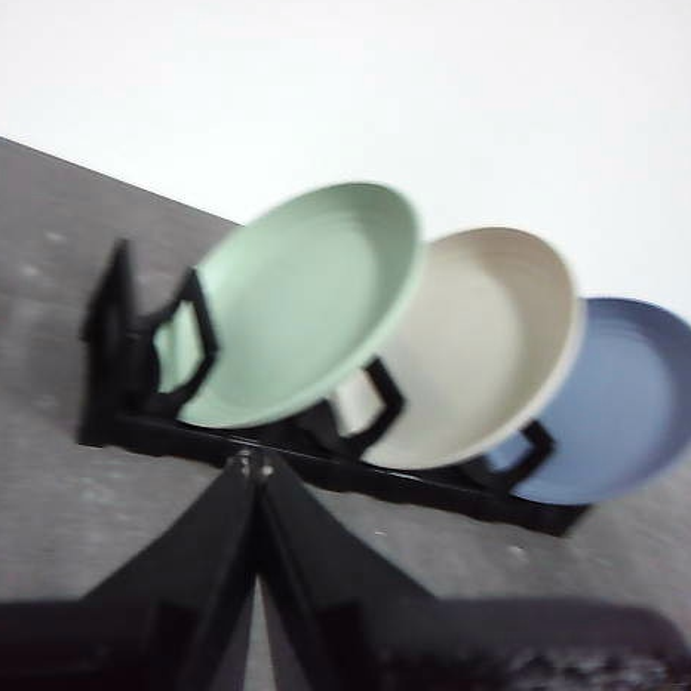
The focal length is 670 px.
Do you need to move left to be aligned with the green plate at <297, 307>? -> No
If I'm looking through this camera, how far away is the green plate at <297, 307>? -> About 44.3 centimeters
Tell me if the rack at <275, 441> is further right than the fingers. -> Yes
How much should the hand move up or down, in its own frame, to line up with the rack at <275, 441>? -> Down by 14.8 centimeters
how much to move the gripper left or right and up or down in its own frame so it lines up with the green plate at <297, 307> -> Right by 2.6 centimeters, down by 6.7 centimeters
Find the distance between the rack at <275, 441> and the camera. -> About 44.0 centimeters
